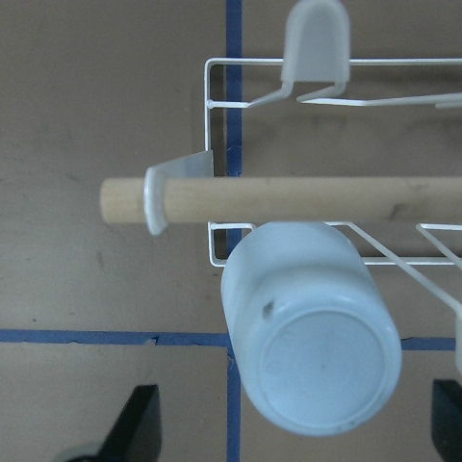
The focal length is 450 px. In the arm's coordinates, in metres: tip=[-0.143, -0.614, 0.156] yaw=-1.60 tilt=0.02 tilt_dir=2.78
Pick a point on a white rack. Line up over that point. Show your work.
White rack: at (313, 38)
Where the gripper would land: (292, 392)
Error right in the image ≈ 0.007 m
Error up in the image ≈ 0.117 m
Image right, in the arm's axes = (cos(yaw), sin(yaw)) = (cos(-1.60), sin(-1.60)) = (-0.029, -1.000)
Image up, in the arm's axes = (-sin(yaw), cos(yaw)) = (1.000, -0.029)
Move = error right × image right + error up × image up = 0.007 × (-0.029, -1.000) + 0.117 × (1.000, -0.029) = (0.117, -0.010) m
Goal = tip + move = (-0.143, -0.614) + (0.117, -0.010) = (-0.026, -0.624) m
Distance to move = √(0.117² + (-0.010)²) = 0.117 m
Already lined up (within 0.02 m)? 0.117 ≥ 0.02, so no
